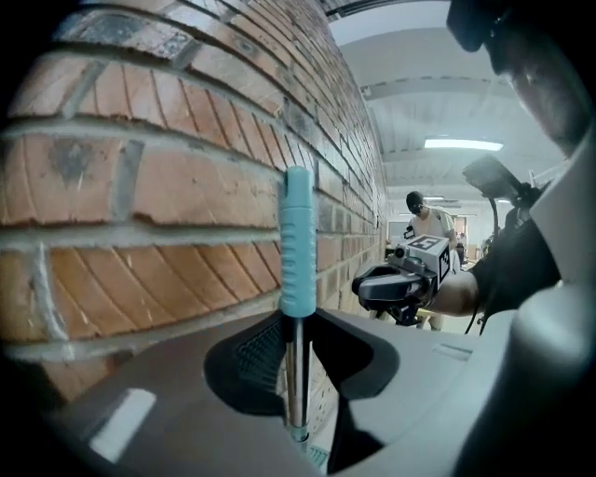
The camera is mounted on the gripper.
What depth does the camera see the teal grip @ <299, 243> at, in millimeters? 93 millimeters.
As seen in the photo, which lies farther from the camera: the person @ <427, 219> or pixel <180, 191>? The person @ <427, 219>.
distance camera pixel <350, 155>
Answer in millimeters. 357 millimeters.
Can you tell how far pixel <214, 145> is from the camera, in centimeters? 7.9 centimeters.
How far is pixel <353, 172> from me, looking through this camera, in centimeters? 37.5 centimeters.
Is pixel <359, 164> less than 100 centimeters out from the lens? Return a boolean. True
